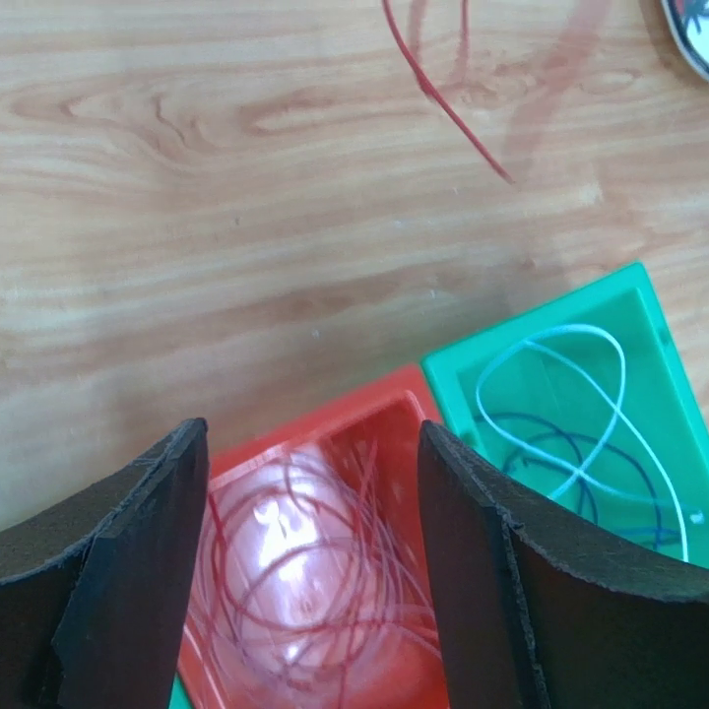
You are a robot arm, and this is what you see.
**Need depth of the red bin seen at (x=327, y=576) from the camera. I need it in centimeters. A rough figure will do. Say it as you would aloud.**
Thirty centimetres

